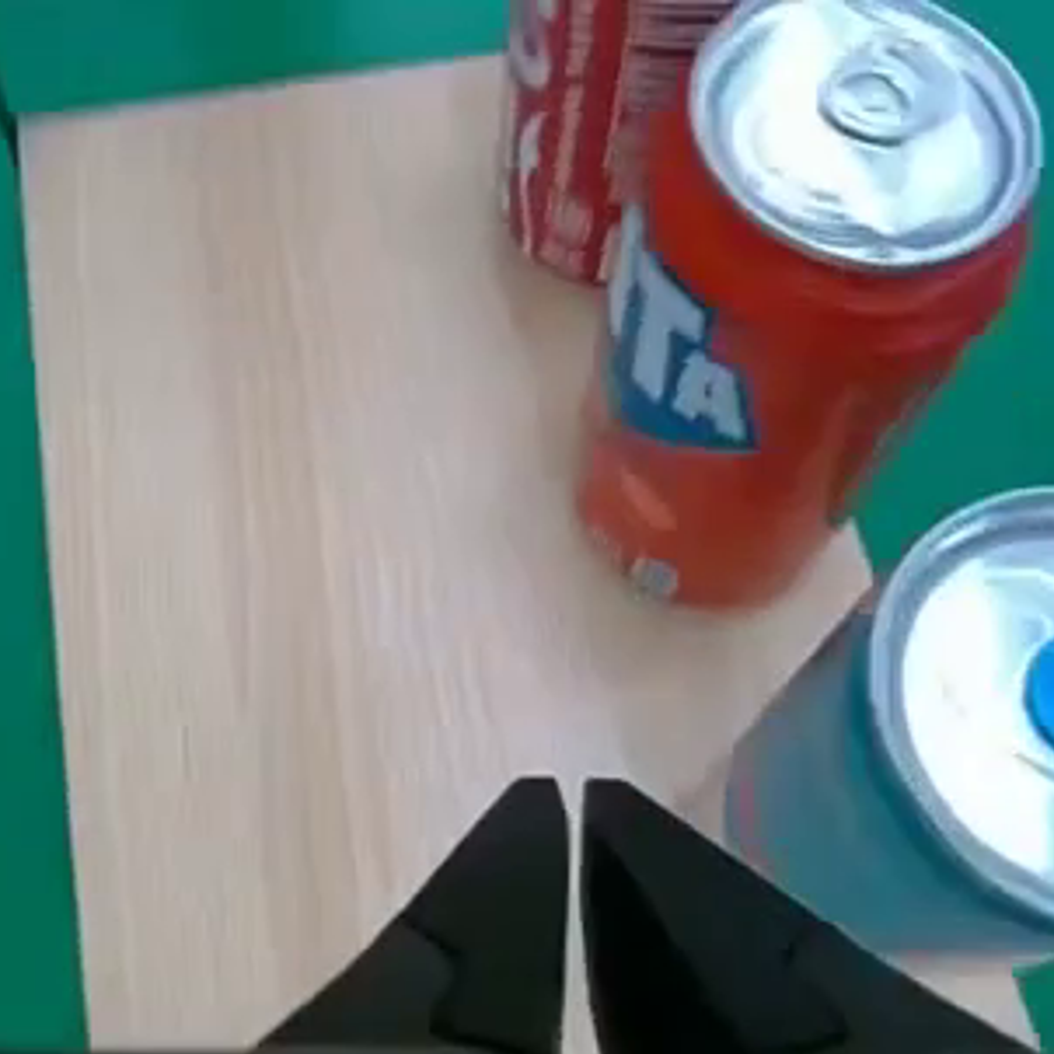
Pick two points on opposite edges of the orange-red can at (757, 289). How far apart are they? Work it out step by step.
Physical size: about 5.7 cm
Edges: (619, 243), (957, 356)
Size in the image = sqrt((957 - 619)^2 + (356 - 243)^2) = 356 px
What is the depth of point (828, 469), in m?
0.209
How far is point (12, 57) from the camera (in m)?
0.393
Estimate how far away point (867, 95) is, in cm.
17.3
